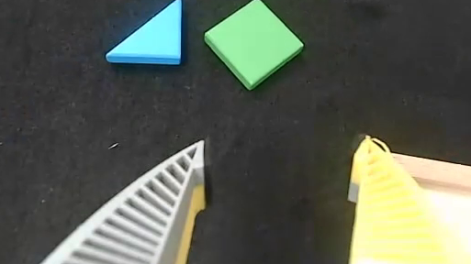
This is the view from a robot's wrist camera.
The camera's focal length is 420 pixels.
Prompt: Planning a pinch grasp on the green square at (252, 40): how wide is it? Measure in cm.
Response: Something like 3.5 centimetres.

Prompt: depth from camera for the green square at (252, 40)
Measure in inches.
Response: Estimated at 7.9 inches.

